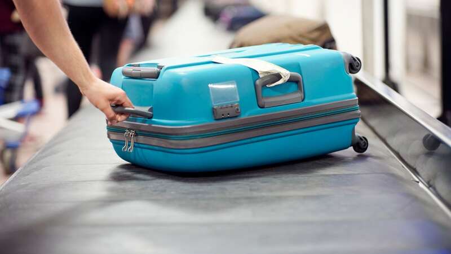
Is the white baggage tag at column 257, row 67 in excess of 10 ft from the lens?
Answer:
No
Which sits further from the lens, the grey trim strip at column 238, row 135 or the brown bag in background at column 285, row 32?
Answer:
The brown bag in background
I need to know if the suitcase zipper at column 225, row 131 is closer than 20 ft to the camera.
Answer:
Yes
How far does the suitcase at column 238, row 109 lie from the point of view of this shot?
Answer:
8.1 ft
If you stretched a string from the white baggage tag at column 257, row 67 straight to the suitcase zipper at column 225, row 131, how long would it be?
Answer:
0.6 ft
How far into the scene is the point at column 295, row 155, counting from the camera?
Answer:
8.4 ft
Which of the point at column 219, row 84 and the point at column 117, row 8 is at the greater distance from the camera?
Answer:
The point at column 117, row 8
What is the distance between the camera and the point at column 137, row 212?
Answer:
7.3 ft
